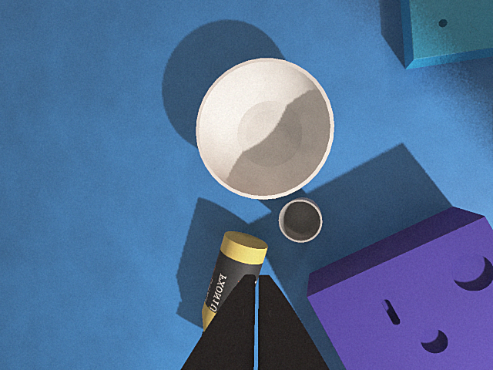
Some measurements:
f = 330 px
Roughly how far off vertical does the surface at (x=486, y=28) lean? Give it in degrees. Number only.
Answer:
90
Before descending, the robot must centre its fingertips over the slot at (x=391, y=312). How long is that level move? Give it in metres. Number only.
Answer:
0.103
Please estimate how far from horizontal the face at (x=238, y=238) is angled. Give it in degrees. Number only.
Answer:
90
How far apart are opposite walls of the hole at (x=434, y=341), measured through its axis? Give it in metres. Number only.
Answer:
0.019
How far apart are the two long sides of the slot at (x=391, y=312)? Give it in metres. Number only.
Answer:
0.006
